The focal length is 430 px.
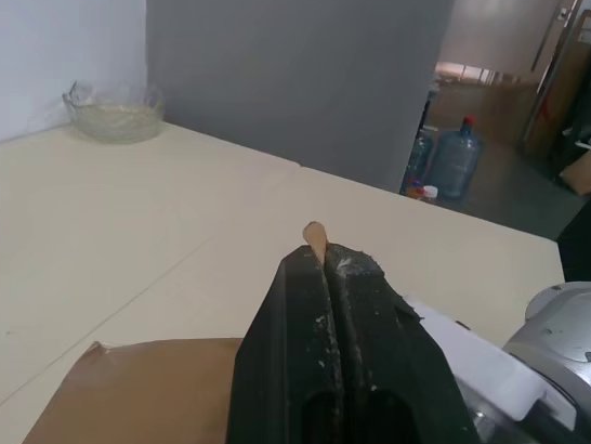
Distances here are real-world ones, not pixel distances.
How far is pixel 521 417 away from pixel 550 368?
0.055m

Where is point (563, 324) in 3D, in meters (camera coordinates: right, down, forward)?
(0.121, 0.046, 0.194)

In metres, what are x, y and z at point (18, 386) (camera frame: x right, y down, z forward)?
(-0.199, 0.118, 0.302)

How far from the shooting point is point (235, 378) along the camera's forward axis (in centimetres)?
6.6

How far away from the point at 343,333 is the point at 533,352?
15.4 cm

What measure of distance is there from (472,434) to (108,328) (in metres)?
0.360

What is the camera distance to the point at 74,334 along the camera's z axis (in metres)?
0.350

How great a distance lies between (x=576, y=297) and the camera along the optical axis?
0.688ft

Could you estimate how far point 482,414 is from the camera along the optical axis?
0.127 meters

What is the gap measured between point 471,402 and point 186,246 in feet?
1.306

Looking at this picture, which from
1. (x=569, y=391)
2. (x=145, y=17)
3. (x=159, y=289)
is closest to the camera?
(x=569, y=391)

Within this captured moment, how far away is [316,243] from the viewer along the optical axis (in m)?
0.093

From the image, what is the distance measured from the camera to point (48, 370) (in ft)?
1.039

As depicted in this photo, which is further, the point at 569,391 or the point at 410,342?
the point at 569,391

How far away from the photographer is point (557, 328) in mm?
193

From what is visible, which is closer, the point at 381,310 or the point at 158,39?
the point at 381,310

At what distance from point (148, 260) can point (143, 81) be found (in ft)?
1.924

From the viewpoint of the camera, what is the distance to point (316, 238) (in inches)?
3.75

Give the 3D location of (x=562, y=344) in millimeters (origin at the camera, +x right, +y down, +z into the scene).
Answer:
(113, 52, 182)

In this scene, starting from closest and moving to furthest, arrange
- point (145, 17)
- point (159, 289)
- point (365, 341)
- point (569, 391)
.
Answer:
point (365, 341), point (569, 391), point (159, 289), point (145, 17)

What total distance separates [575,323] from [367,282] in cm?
16.6

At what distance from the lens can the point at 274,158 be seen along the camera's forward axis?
76.8 cm

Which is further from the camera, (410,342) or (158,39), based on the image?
(158,39)
